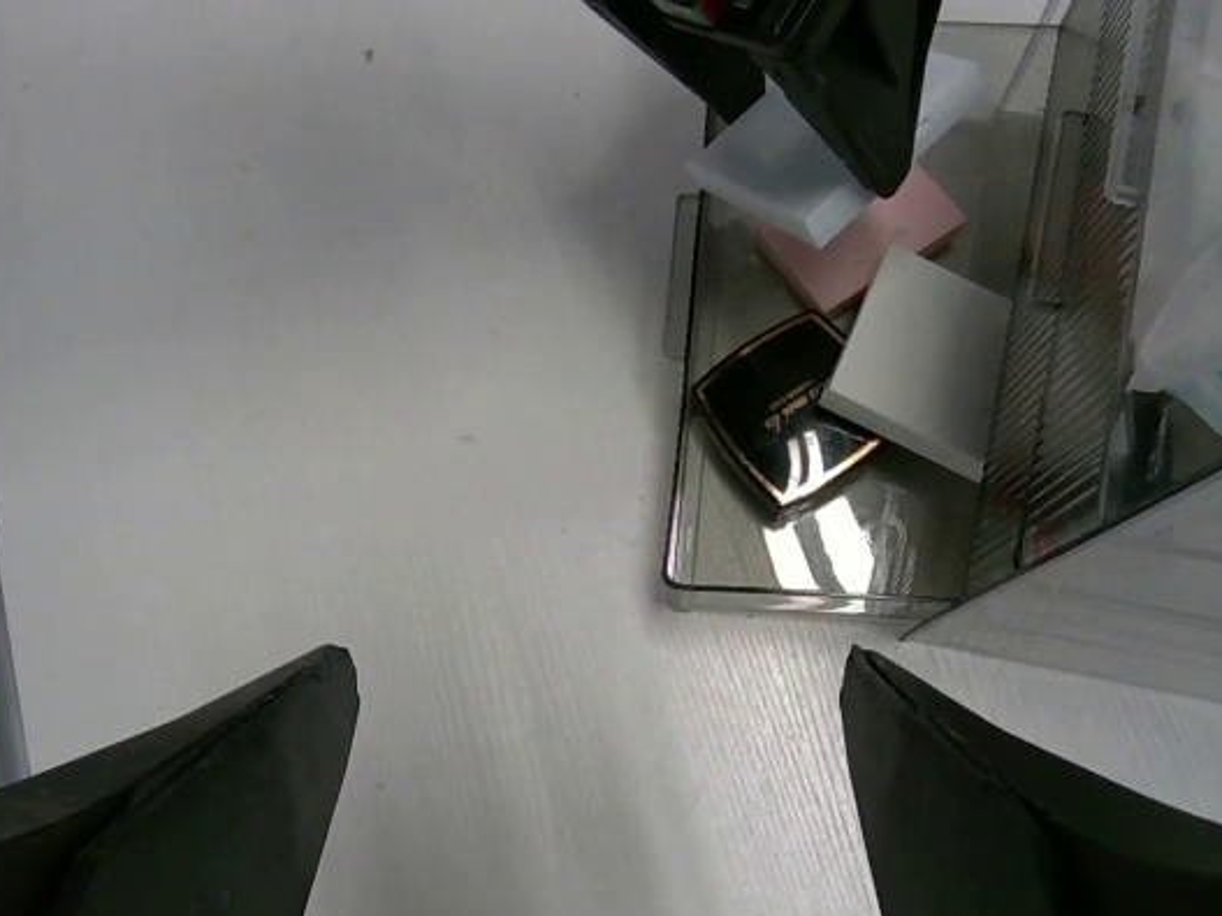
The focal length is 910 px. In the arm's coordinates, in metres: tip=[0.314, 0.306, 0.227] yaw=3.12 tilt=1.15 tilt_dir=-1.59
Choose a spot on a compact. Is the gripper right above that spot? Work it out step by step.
Compact: at (791, 451)
Spot straight below the gripper: (626, 752)
Error right in the image ≈ 0.064 m
Error up in the image ≈ 0.113 m
Image right, in the arm's axes = (cos(yaw), sin(yaw)) = (cos(3.12), sin(3.12)) = (-1.000, 0.022)
Image up, in the arm's axes = (-sin(yaw), cos(yaw)) = (-0.022, -1.000)
Move = error right × image right + error up × image up = 0.064 × (-1.000, 0.022) + 0.113 × (-0.022, -1.000) = (-0.066, -0.112) m
Target = tip + move = (0.314, 0.306) + (-0.066, -0.112) = (0.248, 0.194) m
Distance to move = √((-0.066)² + (-0.112)²) = 0.130 m
Lined up (within 0.02 m)? 0.130 ≥ 0.02, so no
